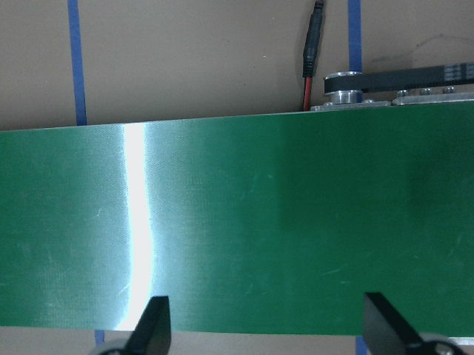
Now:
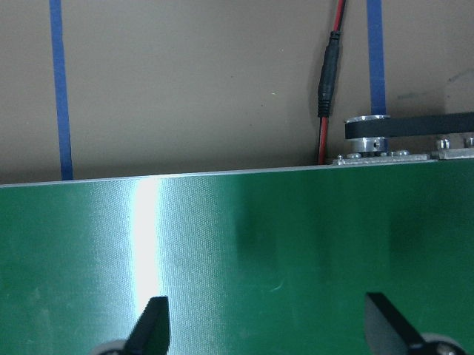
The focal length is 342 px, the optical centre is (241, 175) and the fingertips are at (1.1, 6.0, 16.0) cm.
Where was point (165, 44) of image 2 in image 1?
[170, 12]
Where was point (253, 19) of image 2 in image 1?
out of view
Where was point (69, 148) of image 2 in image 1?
[83, 105]
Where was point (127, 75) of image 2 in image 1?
[136, 40]
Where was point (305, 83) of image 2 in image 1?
[292, 47]
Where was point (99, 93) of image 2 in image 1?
[111, 55]
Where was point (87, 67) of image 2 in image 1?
[100, 32]
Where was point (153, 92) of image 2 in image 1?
[159, 55]
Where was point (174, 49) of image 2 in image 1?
[178, 16]
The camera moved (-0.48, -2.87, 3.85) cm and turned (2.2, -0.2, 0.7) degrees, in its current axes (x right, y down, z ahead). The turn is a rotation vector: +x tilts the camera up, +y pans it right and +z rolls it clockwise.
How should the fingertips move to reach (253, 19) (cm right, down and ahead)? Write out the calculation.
Same point in image 1: out of view, so can't triangulate
Estimated depth ≈ 25.2 cm
Right of the camera = (x - centre x) × depth / focal length = (253 - 241) × 25.2 / 342 = 0.9 cm
Down from the camera = (y - centre y) × depth / focal length = (19 - 175) × 25.2 / 342 = -11.5 cm
From the fingertips = (right, down, depth) - fingertips = (0.9, -11.5, 25.2) - (1.1, 6.0, 16.0) = (-0.2, -17.5, 9.2) cm
Between the fingers? no
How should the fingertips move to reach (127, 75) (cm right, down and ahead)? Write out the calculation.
Same point in image 1: (136, 40)
Lens distortion: small
Without the rotation = (136, 40) rotated by (-2.2, 0.2, -0.7) degrees = (137, 56)
Parallax in y = 56 - 75 = -19 px
Pixels from centre = 56 - 175 = -119 px
Depth = (focal length × move down - pixels from centre × move ahead) / parallax = (342 × (-2.87) - (-119) × 3.85) / (-19) = (-981.54 - (-458.15)) / (-19) = -523.39 / (-19) = 27.5 cm
Right of the camera = (x - centre x) × depth / focal length = (127 - 241) × 27.5 / 342 = -9.2 cm
Down from the camera = (y - centre y) × depth / focal length = (75 - 175) × 27.5 / 342 = -8.0 cm
From the fingertips = (right, down, depth) - fingertips = (-9.2, -8.0, 27.5) - (1.1, 6.0, 16.0) = (-10.3, -14.0, 11.5) cm
Between the fingers? no
